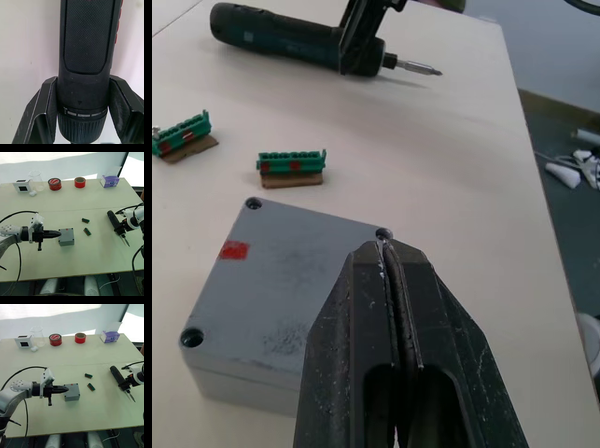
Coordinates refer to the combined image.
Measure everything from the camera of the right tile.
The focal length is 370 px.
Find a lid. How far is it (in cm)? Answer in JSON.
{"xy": [294, 281], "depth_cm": 14.2}
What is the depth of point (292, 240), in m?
0.155
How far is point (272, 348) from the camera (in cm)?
12.3
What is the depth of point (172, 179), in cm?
23.5
